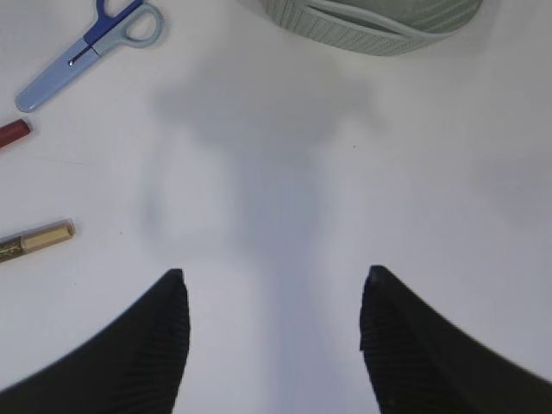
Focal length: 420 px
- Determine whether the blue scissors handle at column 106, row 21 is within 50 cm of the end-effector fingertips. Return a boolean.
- True
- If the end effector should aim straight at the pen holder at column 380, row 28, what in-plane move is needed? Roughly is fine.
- 7 cm to the right, 6 cm up.
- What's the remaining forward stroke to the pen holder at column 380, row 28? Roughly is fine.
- Roughly 18 cm.
